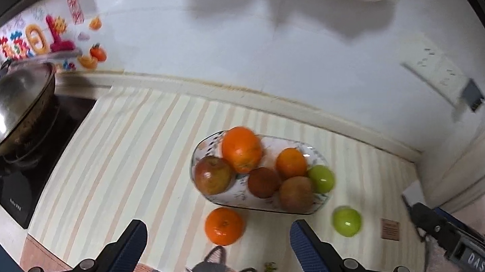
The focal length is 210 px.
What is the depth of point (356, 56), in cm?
29.0
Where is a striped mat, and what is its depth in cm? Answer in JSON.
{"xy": [115, 154], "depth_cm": 41.6}
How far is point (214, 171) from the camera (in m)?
0.322
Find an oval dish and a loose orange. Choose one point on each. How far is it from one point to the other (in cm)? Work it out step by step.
Oval dish: at (197, 151), depth ≈ 39.3 cm
Loose orange: at (224, 226), depth ≈ 30.6 cm
Gap in the image plane ≈ 12.8 cm
Depth gap = 39.3 − 30.6 = 8.7 cm
Total distance = √(gap in the image plane² + depth gap²) = √(12.8² + 8.7²) = 15.5 cm
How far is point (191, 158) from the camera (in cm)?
38.4
